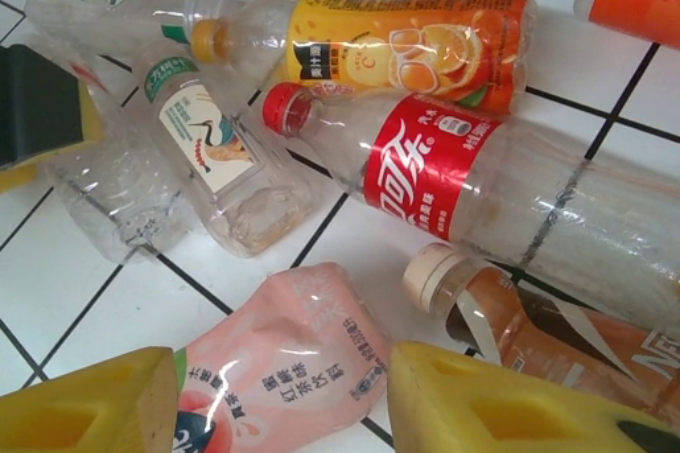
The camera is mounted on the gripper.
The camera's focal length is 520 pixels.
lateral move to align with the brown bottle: 0.106 m right
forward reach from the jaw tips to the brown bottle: 0.077 m
